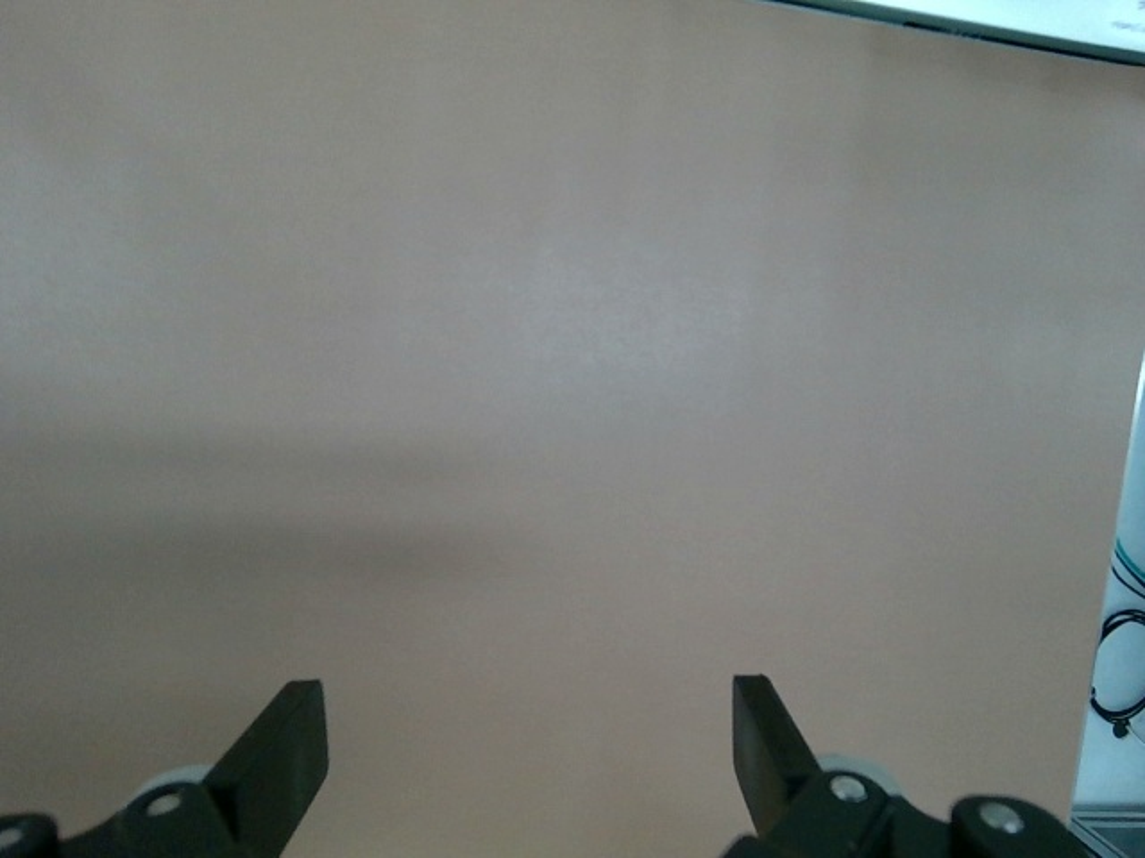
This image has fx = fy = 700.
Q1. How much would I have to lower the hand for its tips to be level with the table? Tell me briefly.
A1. The fingertips are 46.5 cm off the table.

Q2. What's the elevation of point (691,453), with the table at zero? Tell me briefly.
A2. Relative to the table, the height of point (691,453) is 0.0 cm.

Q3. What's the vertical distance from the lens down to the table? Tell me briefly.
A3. The lens's height over the table is 62.3 cm.

